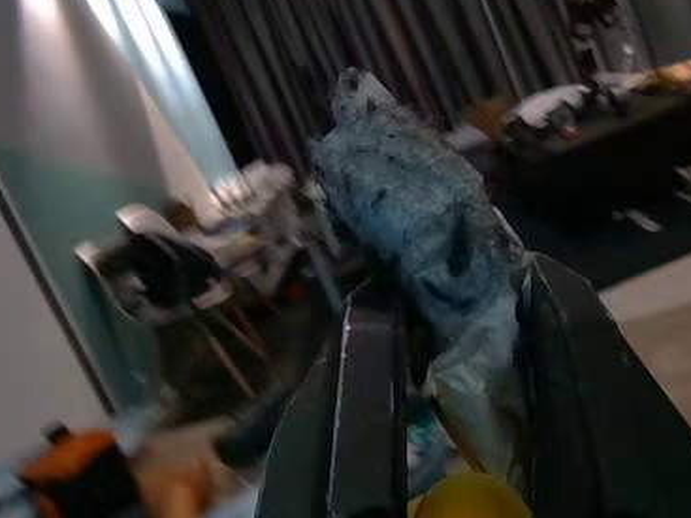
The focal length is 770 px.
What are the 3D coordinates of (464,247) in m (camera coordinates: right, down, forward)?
(0.014, -0.001, 0.092)

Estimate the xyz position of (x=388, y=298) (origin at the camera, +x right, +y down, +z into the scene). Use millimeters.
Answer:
(5, 4, 91)

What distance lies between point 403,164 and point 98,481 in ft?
1.86

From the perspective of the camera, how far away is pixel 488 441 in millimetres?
88

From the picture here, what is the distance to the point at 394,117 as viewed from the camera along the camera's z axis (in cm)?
11.0

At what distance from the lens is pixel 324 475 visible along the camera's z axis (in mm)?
73

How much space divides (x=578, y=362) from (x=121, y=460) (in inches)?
23.48

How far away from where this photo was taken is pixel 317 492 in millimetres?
71

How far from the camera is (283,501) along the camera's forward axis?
0.07 meters

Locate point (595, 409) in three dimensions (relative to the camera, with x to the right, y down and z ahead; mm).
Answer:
(24, 14, 73)

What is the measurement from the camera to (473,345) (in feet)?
0.29

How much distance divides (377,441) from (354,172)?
42 mm

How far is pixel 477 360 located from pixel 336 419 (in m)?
0.02

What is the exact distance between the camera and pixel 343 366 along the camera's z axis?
8.2 centimetres

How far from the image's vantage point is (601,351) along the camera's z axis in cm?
7.9

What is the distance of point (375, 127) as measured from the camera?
10.9cm
